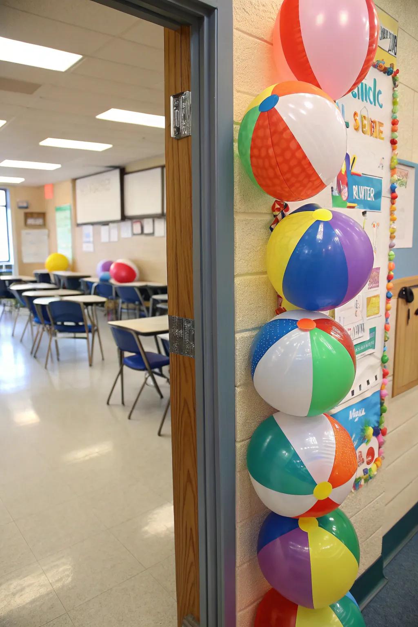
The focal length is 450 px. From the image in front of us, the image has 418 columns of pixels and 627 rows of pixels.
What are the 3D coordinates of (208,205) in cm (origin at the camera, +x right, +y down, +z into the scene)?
(0, -30, 126)

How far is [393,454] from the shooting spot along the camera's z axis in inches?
87.7

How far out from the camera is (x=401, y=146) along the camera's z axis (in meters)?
2.05

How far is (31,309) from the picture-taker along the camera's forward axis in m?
6.39

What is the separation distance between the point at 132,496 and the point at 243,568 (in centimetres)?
144

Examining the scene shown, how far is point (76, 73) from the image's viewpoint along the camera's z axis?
387cm

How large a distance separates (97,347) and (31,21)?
4.19 meters

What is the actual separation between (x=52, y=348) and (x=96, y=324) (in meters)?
0.95

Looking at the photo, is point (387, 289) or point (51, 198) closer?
point (387, 289)

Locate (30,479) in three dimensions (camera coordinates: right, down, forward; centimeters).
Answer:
(-115, 107, 294)

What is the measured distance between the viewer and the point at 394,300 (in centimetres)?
212

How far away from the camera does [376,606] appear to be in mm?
1975

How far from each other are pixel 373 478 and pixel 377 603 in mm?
553

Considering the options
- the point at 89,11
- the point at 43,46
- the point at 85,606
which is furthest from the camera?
the point at 43,46

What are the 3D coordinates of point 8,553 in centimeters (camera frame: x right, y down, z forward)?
(-99, 119, 224)

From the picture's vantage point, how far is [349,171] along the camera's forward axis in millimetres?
1644

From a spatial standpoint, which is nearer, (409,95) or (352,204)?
(352,204)

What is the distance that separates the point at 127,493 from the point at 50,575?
0.72 meters

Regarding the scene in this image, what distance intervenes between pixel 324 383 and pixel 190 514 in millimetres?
670

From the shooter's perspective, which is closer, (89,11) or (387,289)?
(387,289)

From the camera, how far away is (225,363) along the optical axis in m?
1.31

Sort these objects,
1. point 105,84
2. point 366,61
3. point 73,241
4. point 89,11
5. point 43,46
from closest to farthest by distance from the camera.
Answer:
point 366,61
point 89,11
point 43,46
point 105,84
point 73,241

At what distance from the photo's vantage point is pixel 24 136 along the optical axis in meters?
6.29
